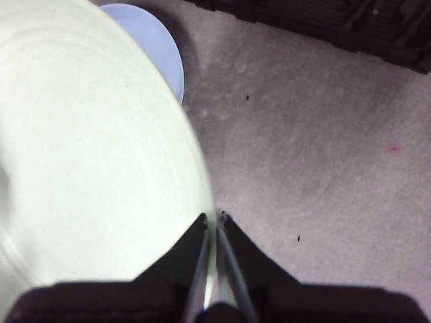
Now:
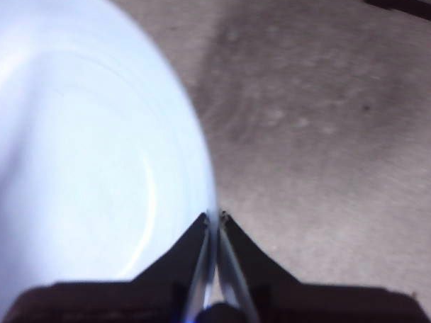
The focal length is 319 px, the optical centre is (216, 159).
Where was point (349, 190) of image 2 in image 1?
[243, 162]
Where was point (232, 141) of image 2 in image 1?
hidden
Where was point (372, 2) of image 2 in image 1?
[242, 18]
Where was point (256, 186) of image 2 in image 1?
hidden
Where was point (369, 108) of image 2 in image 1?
[250, 97]
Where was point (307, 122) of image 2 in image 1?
[207, 113]
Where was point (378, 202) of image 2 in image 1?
[264, 169]
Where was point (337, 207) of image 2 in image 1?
[236, 177]
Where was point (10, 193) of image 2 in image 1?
out of view
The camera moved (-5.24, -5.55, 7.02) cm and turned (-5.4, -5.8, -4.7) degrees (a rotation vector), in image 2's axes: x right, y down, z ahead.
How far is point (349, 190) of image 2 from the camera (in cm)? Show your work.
In image 1: (243, 162)
Lens distortion: small
Corrected for the turn = (243, 162) rotated by (5.4, 5.8, 4.7) degrees = (277, 135)
Parallax in x = 277 - 349 = -72 px
Pixels from centre = 277 - 216 = 61 px
Depth = (focal length * move right - pixels from centre * move ahead) / parallax = (319 * (-5.24) - 61 * 7.02) / (-72) = (-1671.56 - 428.22) / (-72) = -2099.78 / (-72) = 29.2 cm
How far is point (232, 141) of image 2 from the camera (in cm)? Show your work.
In image 1: hidden, so can't triangulate
Depth by eye ≈ 33.6 cm
